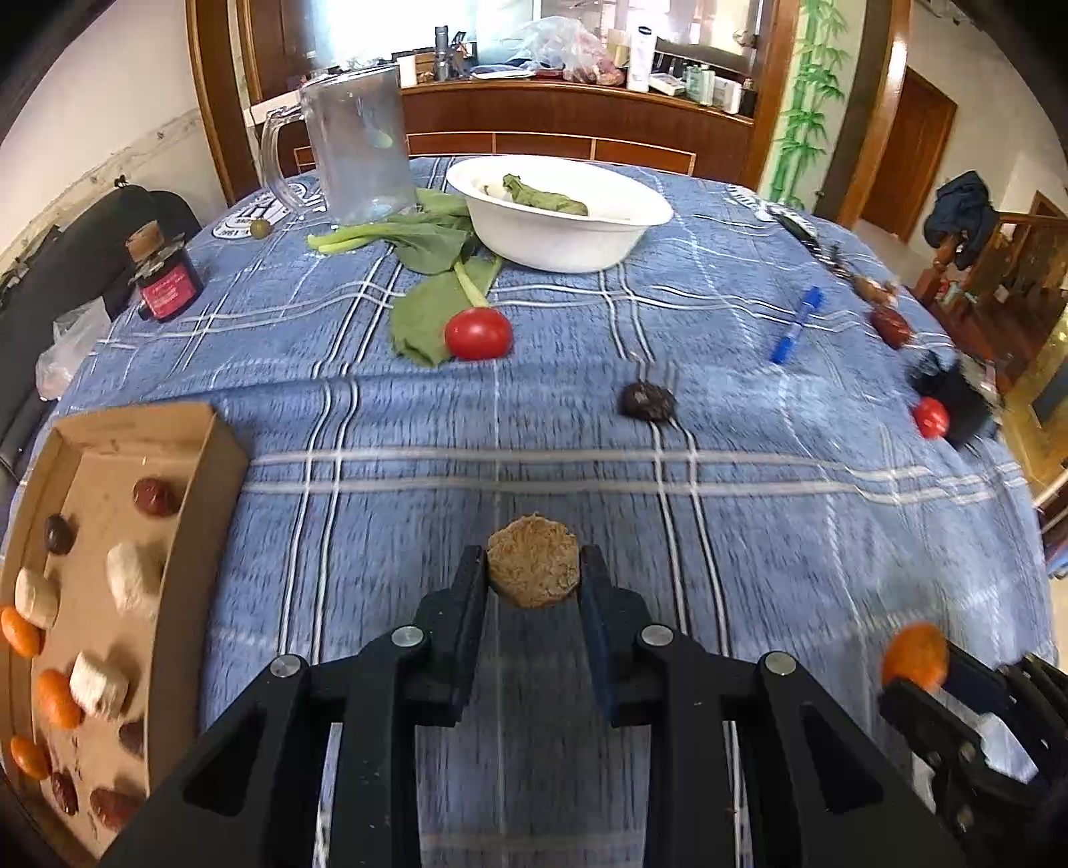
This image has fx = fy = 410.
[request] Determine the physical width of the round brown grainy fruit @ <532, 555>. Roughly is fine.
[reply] 25 millimetres
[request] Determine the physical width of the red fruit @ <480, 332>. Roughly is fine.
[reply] 33 millimetres
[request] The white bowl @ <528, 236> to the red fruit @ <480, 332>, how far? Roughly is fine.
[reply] 80 millimetres
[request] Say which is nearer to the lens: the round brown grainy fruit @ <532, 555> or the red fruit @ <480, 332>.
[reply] the round brown grainy fruit
